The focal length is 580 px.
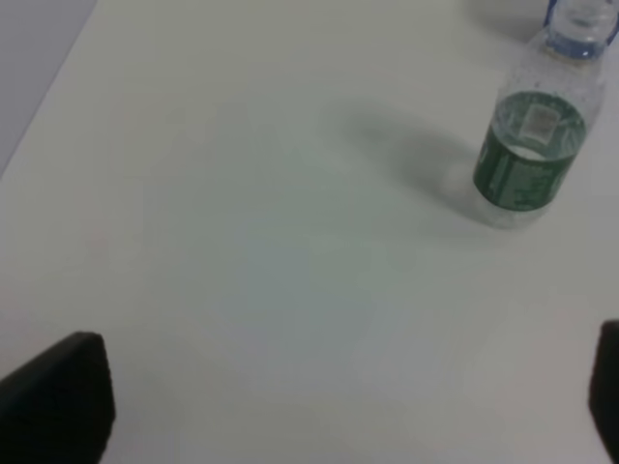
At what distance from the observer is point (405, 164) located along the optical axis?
1.519 ft

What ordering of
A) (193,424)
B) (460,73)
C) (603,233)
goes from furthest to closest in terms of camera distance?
1. (460,73)
2. (603,233)
3. (193,424)

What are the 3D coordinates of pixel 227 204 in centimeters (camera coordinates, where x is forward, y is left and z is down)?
(43.5, 6.5, -2.3)

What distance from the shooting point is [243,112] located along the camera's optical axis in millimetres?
500

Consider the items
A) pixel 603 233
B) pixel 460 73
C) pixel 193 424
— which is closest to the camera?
pixel 193 424

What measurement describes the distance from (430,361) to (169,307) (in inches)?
6.60

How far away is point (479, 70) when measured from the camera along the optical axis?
53.5 centimetres

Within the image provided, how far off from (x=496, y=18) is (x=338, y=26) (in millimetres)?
156

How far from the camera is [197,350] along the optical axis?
35.9cm

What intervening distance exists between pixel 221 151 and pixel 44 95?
169mm

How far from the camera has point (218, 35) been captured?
569 mm

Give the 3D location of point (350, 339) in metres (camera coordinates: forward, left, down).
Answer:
(0.366, -0.022, 0.065)

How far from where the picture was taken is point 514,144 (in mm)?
361

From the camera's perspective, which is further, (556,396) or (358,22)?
(358,22)

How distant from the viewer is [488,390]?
1.138 feet

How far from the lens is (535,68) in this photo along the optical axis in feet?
1.105

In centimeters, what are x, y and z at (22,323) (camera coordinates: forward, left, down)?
(36.8, 18.2, 5.5)

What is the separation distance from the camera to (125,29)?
1.879 feet

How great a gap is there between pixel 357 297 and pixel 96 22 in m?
0.396

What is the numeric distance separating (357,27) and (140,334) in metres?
0.370

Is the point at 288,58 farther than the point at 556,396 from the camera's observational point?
Yes

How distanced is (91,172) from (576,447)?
0.378 metres
